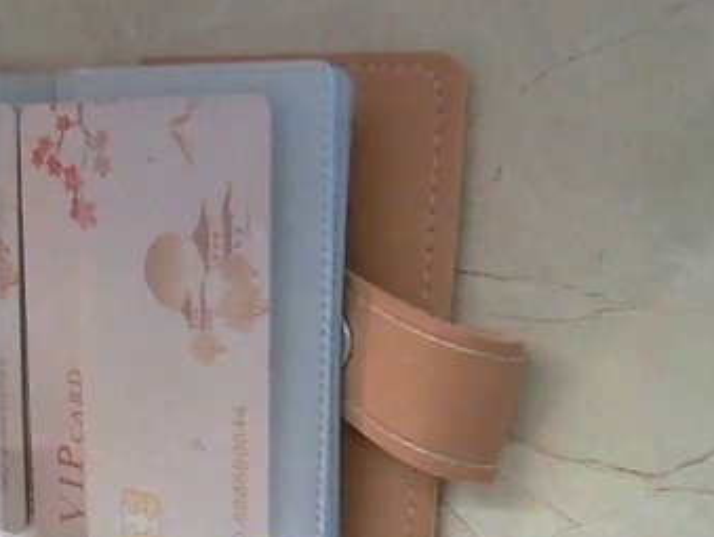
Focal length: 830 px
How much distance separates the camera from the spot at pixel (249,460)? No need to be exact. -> 13 centimetres from the camera.
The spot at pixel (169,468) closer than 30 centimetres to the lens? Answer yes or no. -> yes
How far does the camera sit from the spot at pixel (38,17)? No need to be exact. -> Around 16 centimetres.
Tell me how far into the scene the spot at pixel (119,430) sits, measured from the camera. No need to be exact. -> Around 14 centimetres.
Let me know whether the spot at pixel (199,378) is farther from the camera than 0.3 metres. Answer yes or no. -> no
